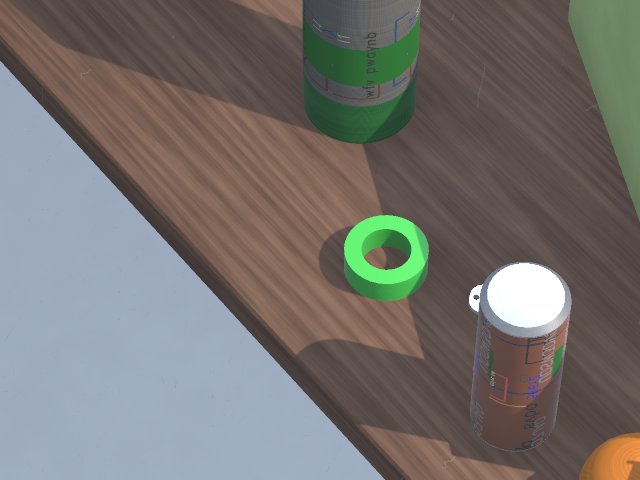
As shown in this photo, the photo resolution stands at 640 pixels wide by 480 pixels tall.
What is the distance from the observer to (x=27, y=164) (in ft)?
9.112

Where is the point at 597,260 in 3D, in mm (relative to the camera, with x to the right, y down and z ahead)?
(179, 13, 1732)

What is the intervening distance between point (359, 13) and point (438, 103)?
14.8cm

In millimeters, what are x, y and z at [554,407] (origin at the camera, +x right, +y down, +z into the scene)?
(142, 101, 1627)

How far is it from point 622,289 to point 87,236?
1.093 m

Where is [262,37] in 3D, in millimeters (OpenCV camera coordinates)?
(-39, -139, 1841)

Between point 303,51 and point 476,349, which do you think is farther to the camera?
point 303,51

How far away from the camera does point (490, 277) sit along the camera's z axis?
1563mm

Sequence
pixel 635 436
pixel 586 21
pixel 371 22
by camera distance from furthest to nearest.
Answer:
pixel 586 21, pixel 371 22, pixel 635 436

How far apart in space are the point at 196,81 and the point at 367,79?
14.3 cm

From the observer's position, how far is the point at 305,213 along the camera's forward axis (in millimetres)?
1754

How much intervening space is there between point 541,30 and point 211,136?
0.242m

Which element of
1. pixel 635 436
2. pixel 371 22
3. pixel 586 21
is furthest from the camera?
pixel 586 21

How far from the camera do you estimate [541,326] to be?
154.2cm

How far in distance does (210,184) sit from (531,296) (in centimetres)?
29.8

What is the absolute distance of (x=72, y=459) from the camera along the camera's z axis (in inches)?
101.19

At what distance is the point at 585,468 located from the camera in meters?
1.587

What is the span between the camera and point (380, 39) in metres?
1.703

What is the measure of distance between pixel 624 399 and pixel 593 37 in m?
0.261

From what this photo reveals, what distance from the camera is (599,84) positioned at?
5.885 ft

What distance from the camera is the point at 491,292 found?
1555 mm
